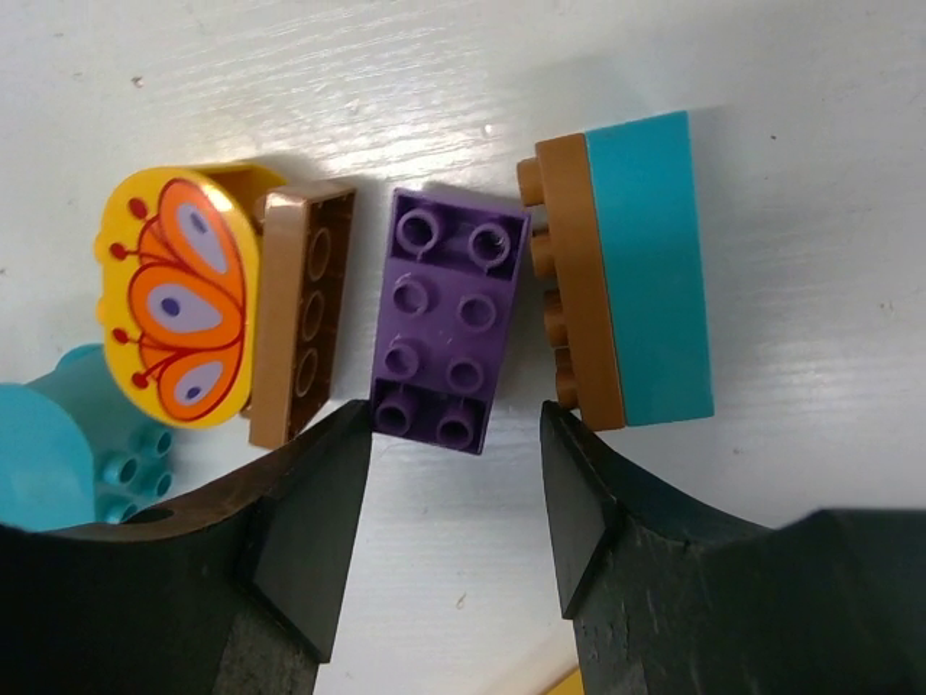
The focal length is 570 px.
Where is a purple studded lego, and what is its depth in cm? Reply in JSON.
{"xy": [455, 249], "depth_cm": 13.2}
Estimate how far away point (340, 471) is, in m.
0.119
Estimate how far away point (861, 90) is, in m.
0.125
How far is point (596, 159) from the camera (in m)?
0.110
